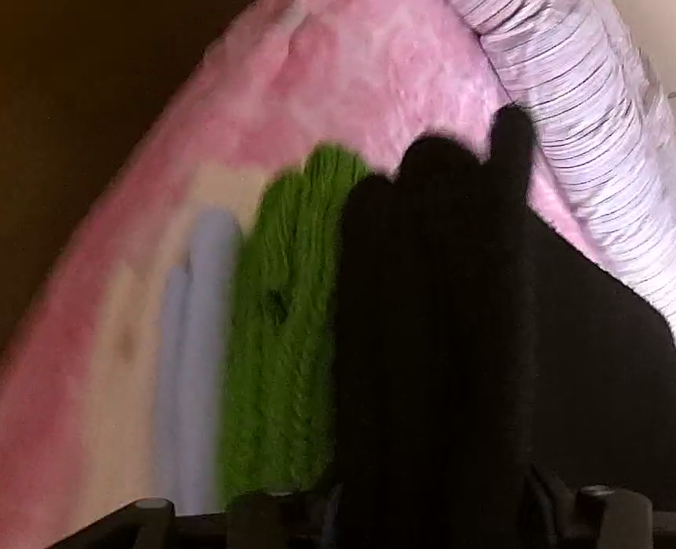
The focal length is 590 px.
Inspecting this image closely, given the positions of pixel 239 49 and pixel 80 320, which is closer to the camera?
pixel 80 320

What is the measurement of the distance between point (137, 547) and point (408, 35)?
1.729 ft

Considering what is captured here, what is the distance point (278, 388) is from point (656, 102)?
3.300 ft

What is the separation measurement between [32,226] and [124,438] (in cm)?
65.0

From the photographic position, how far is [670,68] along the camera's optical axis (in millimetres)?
1881

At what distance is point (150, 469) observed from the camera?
0.182m

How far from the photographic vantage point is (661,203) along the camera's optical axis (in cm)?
67.8

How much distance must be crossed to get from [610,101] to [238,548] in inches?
26.43

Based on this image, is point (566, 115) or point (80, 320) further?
point (566, 115)

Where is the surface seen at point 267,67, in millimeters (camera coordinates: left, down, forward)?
(54, -148, 399)

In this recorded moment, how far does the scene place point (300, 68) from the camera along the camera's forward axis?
415 millimetres

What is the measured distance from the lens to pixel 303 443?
0.170 meters

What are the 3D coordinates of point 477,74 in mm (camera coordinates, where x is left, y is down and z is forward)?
(-145, -222, 602)

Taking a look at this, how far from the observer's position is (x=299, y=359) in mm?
185

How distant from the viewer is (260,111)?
373 millimetres

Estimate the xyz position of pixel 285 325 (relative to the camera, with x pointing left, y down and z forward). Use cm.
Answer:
(1.8, 1.7, 19.6)

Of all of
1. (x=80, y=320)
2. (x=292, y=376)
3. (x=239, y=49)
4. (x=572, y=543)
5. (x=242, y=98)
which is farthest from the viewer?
(x=239, y=49)

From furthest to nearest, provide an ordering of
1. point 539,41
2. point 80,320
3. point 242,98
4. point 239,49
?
point 539,41 > point 239,49 > point 242,98 > point 80,320

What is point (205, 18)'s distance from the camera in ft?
3.412

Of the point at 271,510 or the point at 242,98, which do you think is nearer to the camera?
the point at 271,510

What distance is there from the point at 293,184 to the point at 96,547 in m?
0.181

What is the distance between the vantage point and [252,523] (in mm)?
88

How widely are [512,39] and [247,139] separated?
0.376 metres
